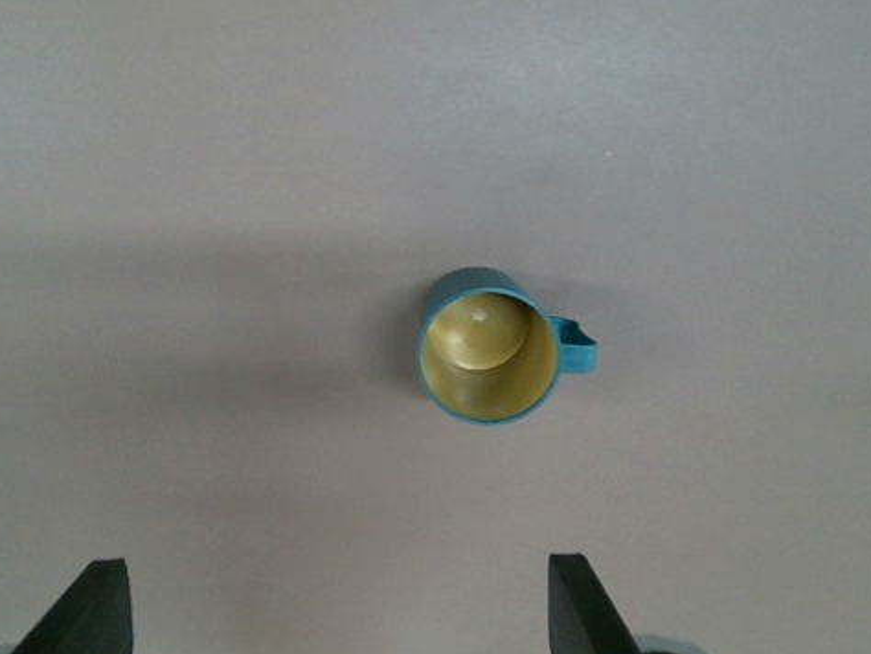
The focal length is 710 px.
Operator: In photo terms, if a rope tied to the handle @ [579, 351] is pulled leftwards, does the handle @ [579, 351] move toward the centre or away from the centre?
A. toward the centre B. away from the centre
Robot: A. toward the centre
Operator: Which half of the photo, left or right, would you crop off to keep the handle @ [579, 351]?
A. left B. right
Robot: A. left
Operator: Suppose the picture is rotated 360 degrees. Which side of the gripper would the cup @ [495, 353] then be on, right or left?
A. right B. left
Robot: A. right
